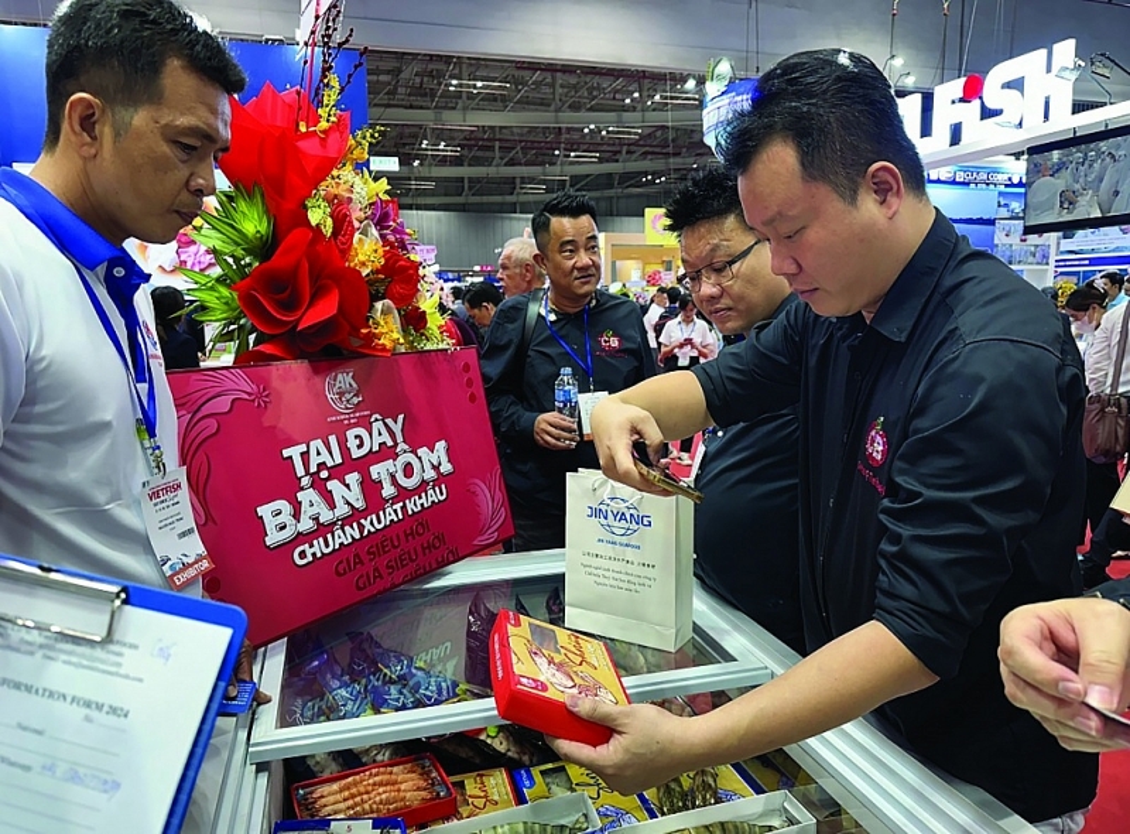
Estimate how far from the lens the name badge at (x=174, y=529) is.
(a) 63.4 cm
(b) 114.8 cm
(b) 114.8 cm

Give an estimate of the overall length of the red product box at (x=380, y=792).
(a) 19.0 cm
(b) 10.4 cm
(a) 19.0 cm

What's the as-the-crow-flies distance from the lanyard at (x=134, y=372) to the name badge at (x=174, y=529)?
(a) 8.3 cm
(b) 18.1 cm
(b) 18.1 cm

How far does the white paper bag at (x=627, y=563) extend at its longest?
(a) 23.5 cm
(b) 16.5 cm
(a) 23.5 cm

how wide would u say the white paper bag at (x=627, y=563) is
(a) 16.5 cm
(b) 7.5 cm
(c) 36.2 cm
(a) 16.5 cm

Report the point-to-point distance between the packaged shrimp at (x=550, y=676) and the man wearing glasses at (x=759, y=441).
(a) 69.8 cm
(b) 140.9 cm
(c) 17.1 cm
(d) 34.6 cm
(a) 69.8 cm

